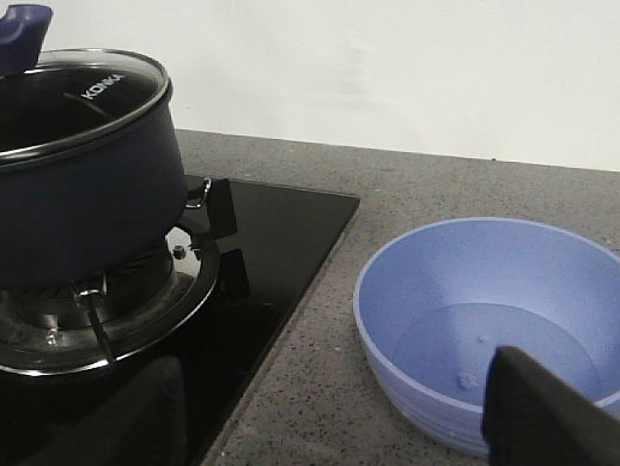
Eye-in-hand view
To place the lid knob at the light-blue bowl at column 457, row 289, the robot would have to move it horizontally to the right in the image.
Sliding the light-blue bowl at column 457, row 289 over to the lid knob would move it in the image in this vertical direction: up.
